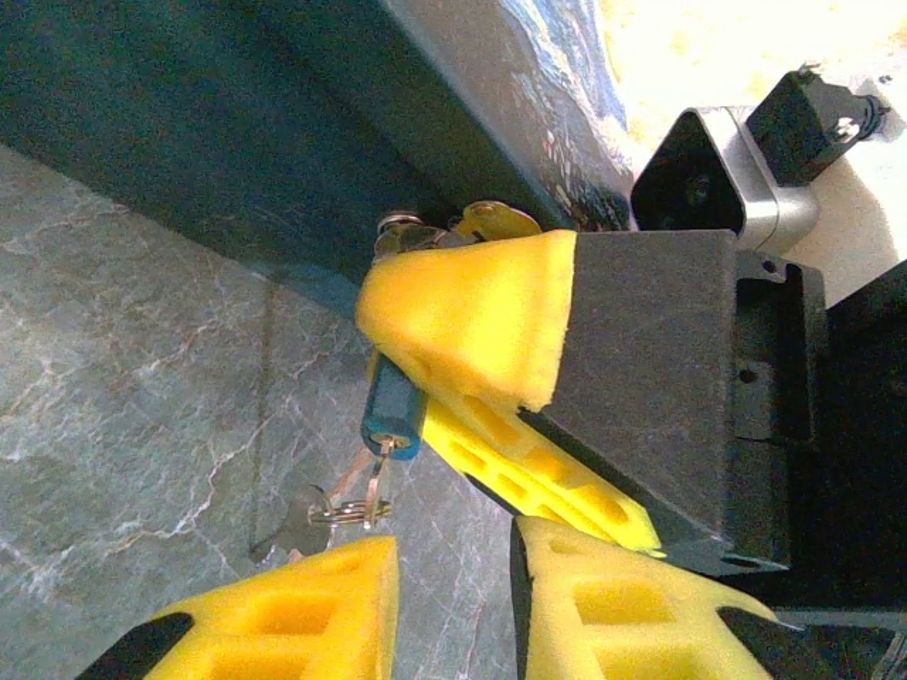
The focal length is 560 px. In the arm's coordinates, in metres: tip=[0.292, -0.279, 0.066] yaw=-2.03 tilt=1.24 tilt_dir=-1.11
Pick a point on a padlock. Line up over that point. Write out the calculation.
Padlock: pixel (393, 414)
Spot straight below the gripper: (453, 547)
Gap right in the picture: about -0.009 m
Gap up in the picture: about 0.022 m
Picture right, in the arm's axes = (cos(yaw), sin(yaw)) = (cos(-2.03), sin(-2.03)) = (-0.443, -0.896)
Picture up, in the arm's axes = (-sin(yaw), cos(yaw)) = (0.896, -0.443)
Move = gap right * picture right + gap up * picture up = -0.009 * (-0.443, -0.896) + 0.022 * (0.896, -0.443) = (0.024, -0.002) m
New position = tip + move = (0.292, -0.279) + (0.024, -0.002) = (0.316, -0.281) m
Distance to move = sqrt(0.024^2 + (-0.002)^2) = 0.024 m
Already lined up (within 0.02 m)? 0.024 >= 0.02, so no
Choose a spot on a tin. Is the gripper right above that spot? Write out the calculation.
Tin: pixel (285, 128)
Spot straight below the gripper: (453, 547)
Gap right in the picture: about -0.040 m
Gap up in the picture: about 0.063 m
Picture right, in the arm's axes = (cos(yaw), sin(yaw)) = (cos(-2.03), sin(-2.03)) = (-0.443, -0.896)
Picture up, in the arm's axes = (-sin(yaw), cos(yaw)) = (0.896, -0.443)
Move = gap right * picture right + gap up * picture up = -0.040 * (-0.443, -0.896) + 0.063 * (0.896, -0.443) = (0.074, 0.008) m
New position = tip + move = (0.292, -0.279) + (0.074, 0.008) = (0.366, -0.271) m
Distance to move = sqrt(0.074^2 + 0.008^2) = 0.074 m
Lined up (within 0.02 m)? 0.074 >= 0.02, so no
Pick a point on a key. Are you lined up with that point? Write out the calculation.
Key: pixel (305, 526)
Spot straight below the gripper: (453, 547)
Gap right in the picture: about 0.020 m (as if seen from straight overhead; perspective puts the point's pixel left of the landing spot)
Gap up in the picture: about 0.008 m
Picture right, in the arm's axes = (cos(yaw), sin(yaw)) = (cos(-2.03), sin(-2.03)) = (-0.443, -0.896)
Picture up, in the arm's axes = (-sin(yaw), cos(yaw)) = (0.896, -0.443)
Move = gap right * picture right + gap up * picture up = 0.020 * (-0.443, -0.896) + 0.008 * (0.896, -0.443) = (-0.002, -0.021) m
New position = tip + move = (0.292, -0.279) + (-0.002, -0.021) = (0.290, -0.300) m
Distance to move = sqrt((-0.002)^2 + (-0.021)^2) = 0.021 m
Lined up (within 0.02 m)? 0.021 >= 0.02, so no
